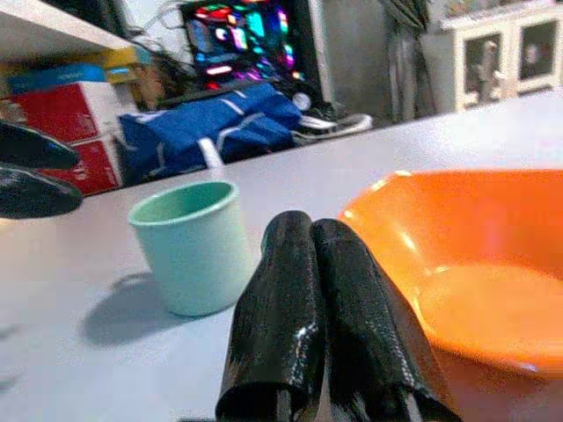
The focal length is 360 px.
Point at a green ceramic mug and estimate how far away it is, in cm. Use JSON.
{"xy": [188, 226], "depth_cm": 23.2}
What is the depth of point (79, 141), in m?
0.67
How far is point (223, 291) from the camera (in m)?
0.26
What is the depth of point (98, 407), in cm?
20.0
